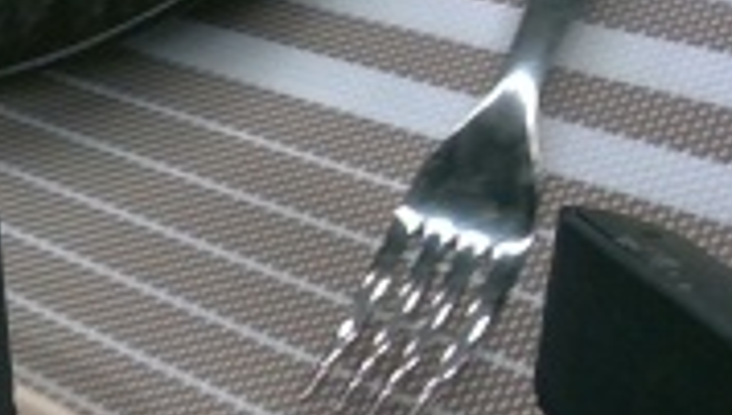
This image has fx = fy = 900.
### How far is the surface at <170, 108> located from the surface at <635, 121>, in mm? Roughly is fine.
The straight-line distance between the surface at <170, 108> and the surface at <635, 121> is 92 millimeters.

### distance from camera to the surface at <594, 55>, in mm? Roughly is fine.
Looking through the camera, the surface at <594, 55> is about 183 millimeters away.

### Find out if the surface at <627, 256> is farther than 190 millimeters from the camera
nope

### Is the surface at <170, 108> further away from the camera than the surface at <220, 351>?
yep

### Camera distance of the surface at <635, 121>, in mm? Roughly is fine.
In camera coordinates, the surface at <635, 121> has a depth of 175 millimeters.

